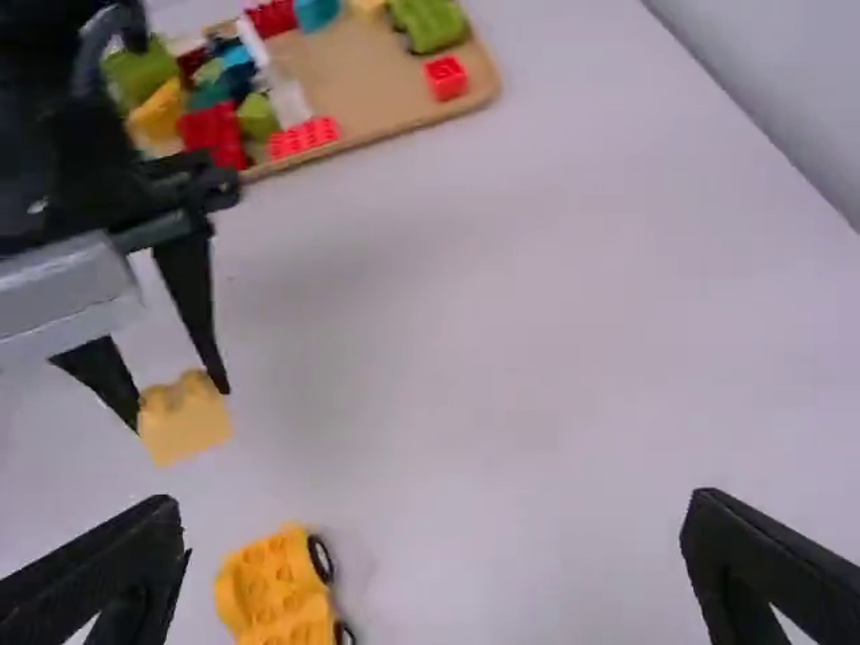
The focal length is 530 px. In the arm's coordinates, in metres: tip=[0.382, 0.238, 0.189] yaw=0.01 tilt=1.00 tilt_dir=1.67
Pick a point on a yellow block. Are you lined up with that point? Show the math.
Yellow block: pixel (186, 418)
Going straight down, the gripper lands at: (495, 605)
Offset right in the image ≈ -0.111 m
Offset up in the image ≈ 0.059 m
Image right, in the arm's axes = (cos(yaw), sin(yaw)) = (cos(0.01), sin(0.01)) = (1.000, 0.010)
Image up, in the arm's axes = (-sin(yaw), cos(yaw)) = (-0.010, 1.000)
Move = offset right × image right + offset up × image up = -0.111 × (1.000, 0.010) + 0.059 × (-0.010, 1.000) = (-0.112, 0.058) m
New position = tip + move = (0.382, 0.238) + (-0.112, 0.058) = (0.270, 0.296) m
Length of the move = √((-0.112)² + 0.058²) = 0.126 m
Lined up (within 0.02 m)? 0.126 ≥ 0.02, so no
